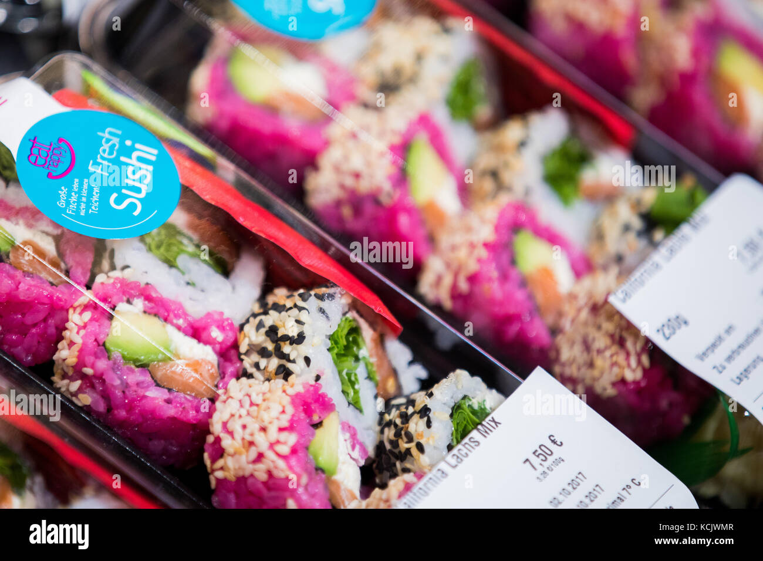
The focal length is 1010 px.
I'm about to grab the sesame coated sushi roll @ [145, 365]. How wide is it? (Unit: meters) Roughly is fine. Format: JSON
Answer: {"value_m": 0.04}
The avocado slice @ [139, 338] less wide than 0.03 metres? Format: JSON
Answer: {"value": true}
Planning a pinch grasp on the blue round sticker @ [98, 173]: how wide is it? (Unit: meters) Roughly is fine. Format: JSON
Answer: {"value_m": 0.04}
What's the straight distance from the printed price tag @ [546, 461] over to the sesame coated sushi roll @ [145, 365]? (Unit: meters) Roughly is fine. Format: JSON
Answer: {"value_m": 0.10}
